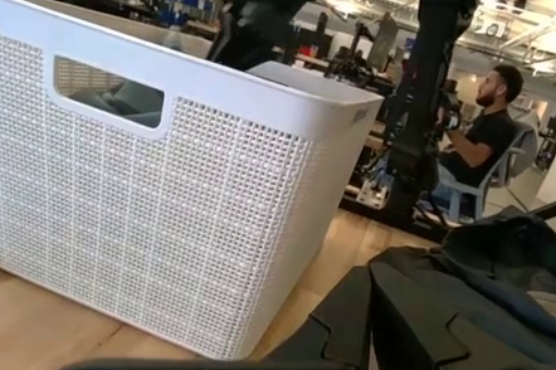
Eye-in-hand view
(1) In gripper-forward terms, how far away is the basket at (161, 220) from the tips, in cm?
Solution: 14.8 centimeters
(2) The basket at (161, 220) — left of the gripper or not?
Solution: yep
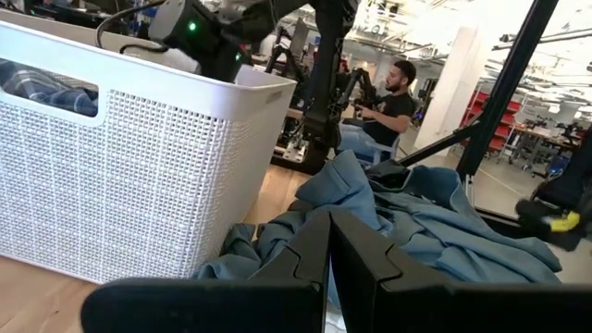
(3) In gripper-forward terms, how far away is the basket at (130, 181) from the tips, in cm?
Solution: 10.8 centimeters
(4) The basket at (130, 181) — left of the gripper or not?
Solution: yep
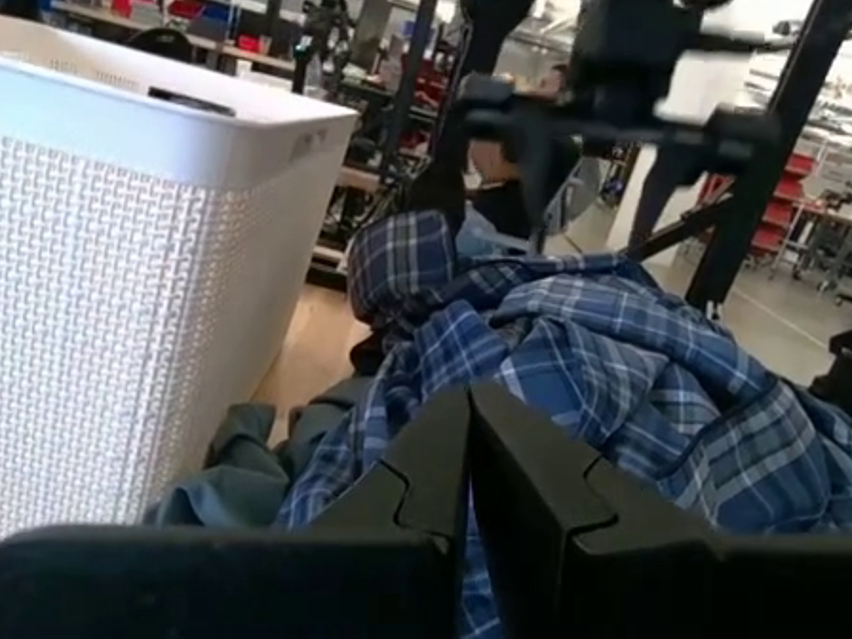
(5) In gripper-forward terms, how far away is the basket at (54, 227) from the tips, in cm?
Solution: 10.1 centimeters
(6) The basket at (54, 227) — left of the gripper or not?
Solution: yep
